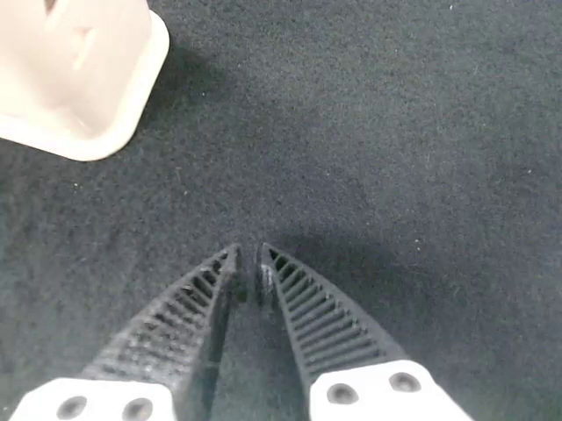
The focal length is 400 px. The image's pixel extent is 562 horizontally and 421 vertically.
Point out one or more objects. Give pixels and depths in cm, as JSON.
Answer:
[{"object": "basket", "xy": [71, 79], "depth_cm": 11.0}]

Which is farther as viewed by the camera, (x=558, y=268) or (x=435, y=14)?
(x=435, y=14)

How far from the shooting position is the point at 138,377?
0.256ft

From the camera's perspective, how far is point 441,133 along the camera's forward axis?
0.151 metres

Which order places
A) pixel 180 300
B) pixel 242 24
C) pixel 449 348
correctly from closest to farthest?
1. pixel 180 300
2. pixel 449 348
3. pixel 242 24

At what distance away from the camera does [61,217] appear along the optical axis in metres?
0.140

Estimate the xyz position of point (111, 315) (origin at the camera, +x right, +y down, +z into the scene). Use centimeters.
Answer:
(-5.5, 3.7, 13.3)

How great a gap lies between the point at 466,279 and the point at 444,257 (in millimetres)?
10

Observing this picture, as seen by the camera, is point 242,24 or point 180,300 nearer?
point 180,300

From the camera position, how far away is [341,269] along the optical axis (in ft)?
0.451

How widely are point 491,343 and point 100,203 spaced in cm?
14.1

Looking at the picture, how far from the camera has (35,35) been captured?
0.307 feet

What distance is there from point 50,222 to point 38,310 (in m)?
0.030

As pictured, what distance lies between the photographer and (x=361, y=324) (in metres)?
0.091

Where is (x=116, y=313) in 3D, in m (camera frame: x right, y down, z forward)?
(-0.053, 0.036, 0.133)

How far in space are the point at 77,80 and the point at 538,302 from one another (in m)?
0.162

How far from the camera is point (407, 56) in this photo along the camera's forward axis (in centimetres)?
15.9

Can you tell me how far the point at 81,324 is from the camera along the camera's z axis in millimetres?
132
